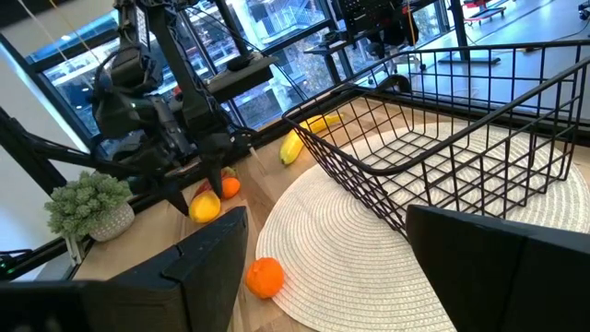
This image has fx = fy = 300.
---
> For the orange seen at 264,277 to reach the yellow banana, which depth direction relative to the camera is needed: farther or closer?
farther
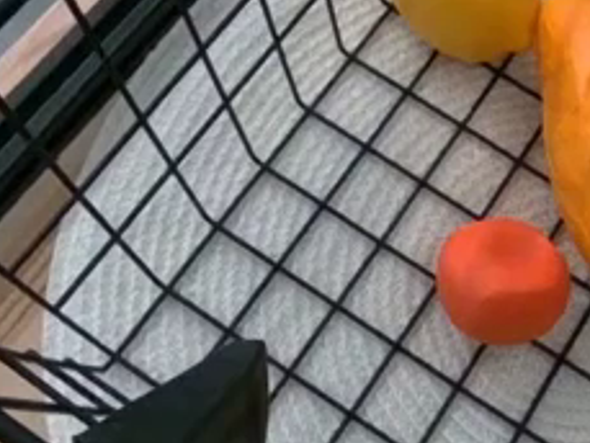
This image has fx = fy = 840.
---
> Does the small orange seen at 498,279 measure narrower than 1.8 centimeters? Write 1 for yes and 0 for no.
0
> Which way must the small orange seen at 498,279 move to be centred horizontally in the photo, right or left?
left
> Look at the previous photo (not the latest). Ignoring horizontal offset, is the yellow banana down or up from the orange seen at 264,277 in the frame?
up
